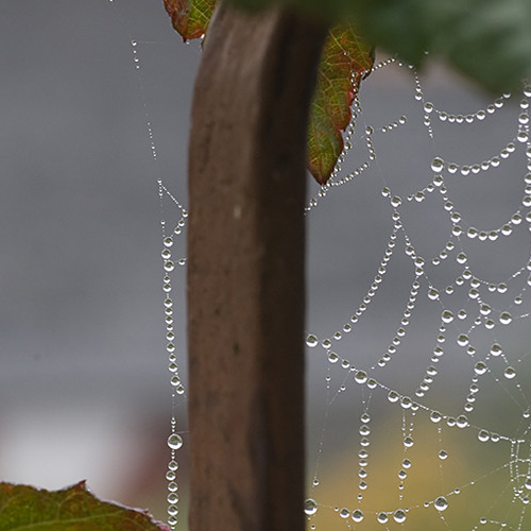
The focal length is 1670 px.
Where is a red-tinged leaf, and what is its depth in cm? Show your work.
Position in the image: (336, 96)
Opposite edges: (317, 181), (350, 28)
Apparent size = √((350 - 317)² + (181 - 28)²) = 157 px
Actual size ≈ 3.1 cm
Depth = focal length · actual size / apparent size = 1670 · 3.1 / 157 = 33.0 cm
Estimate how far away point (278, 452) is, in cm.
24.9
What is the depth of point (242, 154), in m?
0.245
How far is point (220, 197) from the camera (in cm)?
24.9
